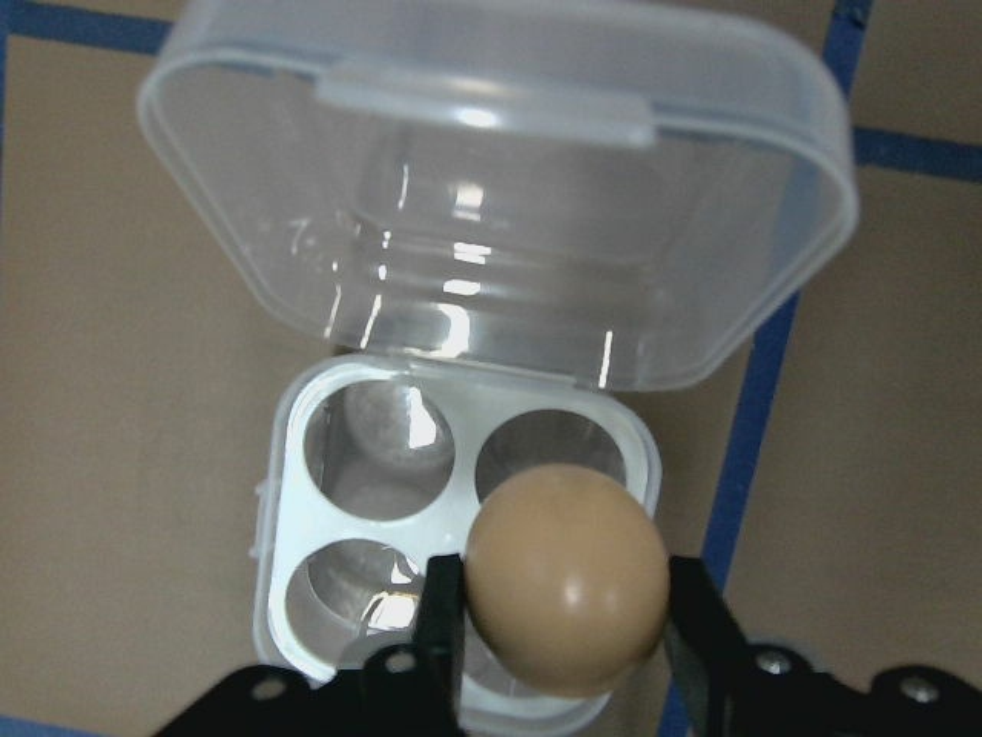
The estimated depth of the brown egg from the camera is 12.7 centimetres.
The real width of the brown egg is roughly 3.9 centimetres.
